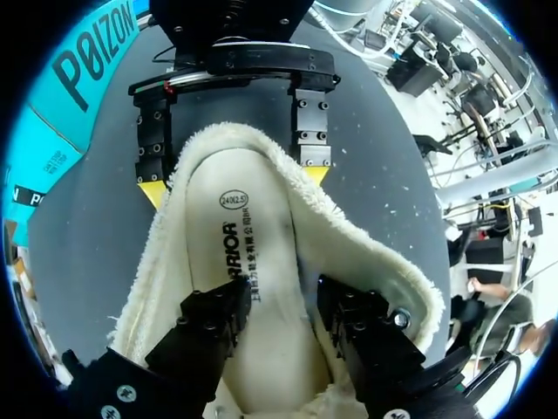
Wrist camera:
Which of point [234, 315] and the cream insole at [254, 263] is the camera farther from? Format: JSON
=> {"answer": "cream insole at [254, 263]"}
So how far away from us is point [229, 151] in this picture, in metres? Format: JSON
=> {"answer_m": 0.110}
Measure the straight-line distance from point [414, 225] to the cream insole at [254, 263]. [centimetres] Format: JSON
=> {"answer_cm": 18.1}
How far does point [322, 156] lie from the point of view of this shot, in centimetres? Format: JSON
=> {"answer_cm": 11.0}
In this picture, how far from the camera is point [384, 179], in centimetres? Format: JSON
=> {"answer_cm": 17.2}
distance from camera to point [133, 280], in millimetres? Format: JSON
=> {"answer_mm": 103}
